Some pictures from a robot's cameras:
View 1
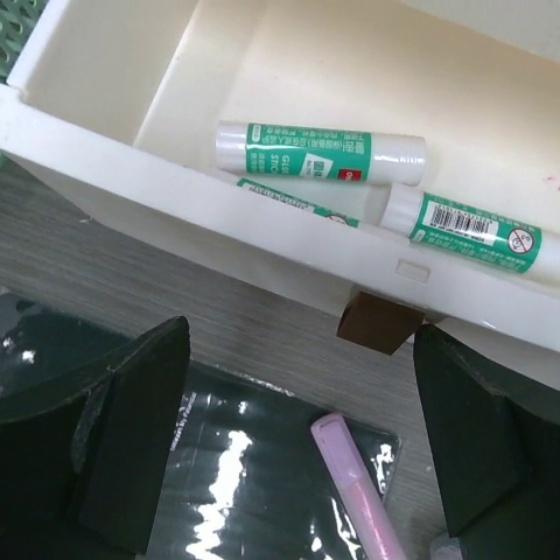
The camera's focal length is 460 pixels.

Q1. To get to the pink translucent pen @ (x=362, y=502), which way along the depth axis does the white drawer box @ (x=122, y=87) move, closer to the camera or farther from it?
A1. farther

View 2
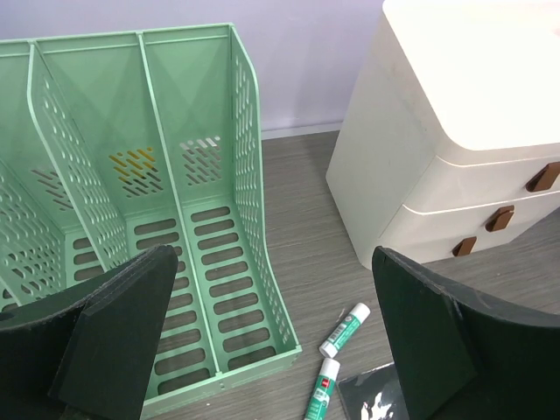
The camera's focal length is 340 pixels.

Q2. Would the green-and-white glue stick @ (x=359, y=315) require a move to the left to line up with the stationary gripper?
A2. yes

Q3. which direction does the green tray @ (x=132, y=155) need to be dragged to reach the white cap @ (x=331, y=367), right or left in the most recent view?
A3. right

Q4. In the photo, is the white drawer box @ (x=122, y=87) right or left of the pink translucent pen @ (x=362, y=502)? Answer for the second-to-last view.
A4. left

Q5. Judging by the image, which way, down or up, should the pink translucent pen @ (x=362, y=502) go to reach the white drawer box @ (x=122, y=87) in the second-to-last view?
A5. up

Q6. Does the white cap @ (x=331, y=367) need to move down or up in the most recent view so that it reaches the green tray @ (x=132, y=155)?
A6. up

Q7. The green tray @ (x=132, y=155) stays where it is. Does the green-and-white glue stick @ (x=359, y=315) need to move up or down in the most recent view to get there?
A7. up

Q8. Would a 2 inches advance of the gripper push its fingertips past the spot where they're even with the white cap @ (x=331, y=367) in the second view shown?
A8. yes

